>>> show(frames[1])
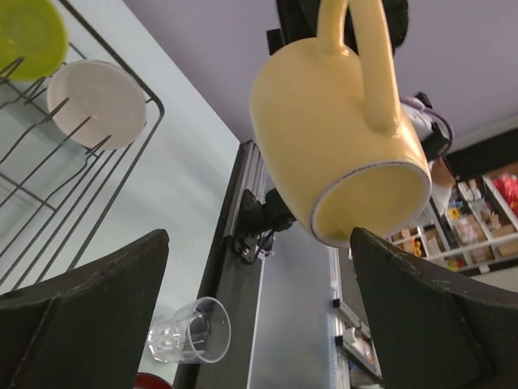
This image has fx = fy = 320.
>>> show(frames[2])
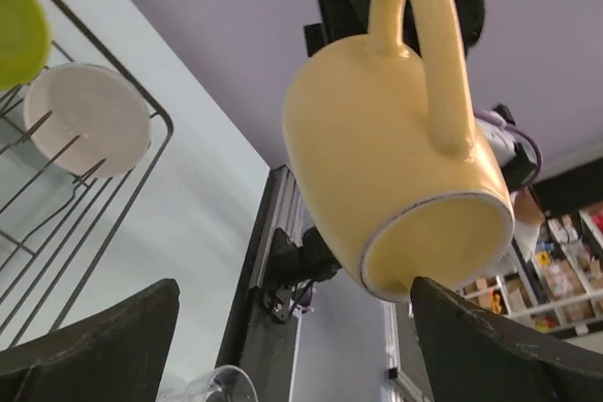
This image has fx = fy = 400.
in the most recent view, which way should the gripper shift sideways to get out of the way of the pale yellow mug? left
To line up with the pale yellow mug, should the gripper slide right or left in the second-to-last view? right
